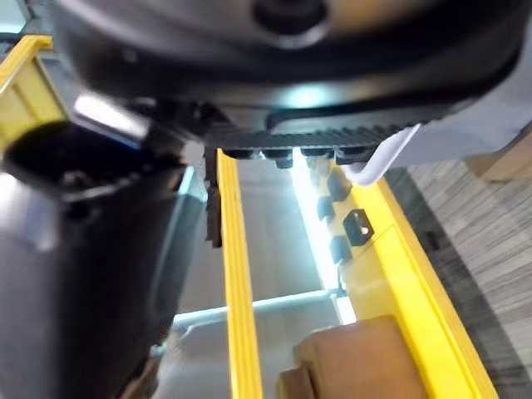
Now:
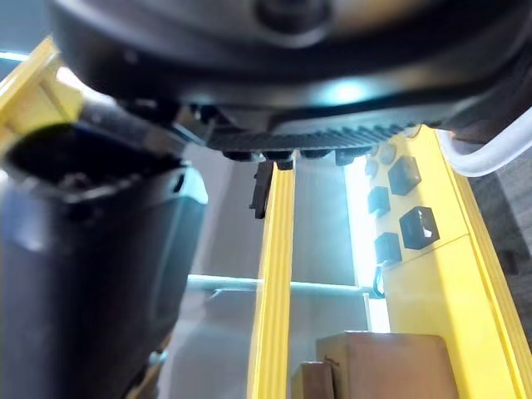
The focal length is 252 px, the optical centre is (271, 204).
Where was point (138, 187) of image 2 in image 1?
on the gripper
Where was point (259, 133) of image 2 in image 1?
on the gripper
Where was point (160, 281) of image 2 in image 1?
on the gripper
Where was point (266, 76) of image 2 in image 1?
on the gripper
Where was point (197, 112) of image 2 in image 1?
on the gripper
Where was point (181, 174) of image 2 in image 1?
on the gripper
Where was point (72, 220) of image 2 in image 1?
on the gripper
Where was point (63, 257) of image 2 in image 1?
on the gripper
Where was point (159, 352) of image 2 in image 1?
on the gripper
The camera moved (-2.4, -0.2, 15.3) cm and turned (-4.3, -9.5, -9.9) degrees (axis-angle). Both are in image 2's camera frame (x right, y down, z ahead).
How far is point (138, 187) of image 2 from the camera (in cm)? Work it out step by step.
In image 1: it moves with the camera, so can't triangulate
Depth: about 5.3 cm
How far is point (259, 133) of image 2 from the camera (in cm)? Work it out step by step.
In image 1: it moves with the camera, so can't triangulate
Depth: about 6.7 cm
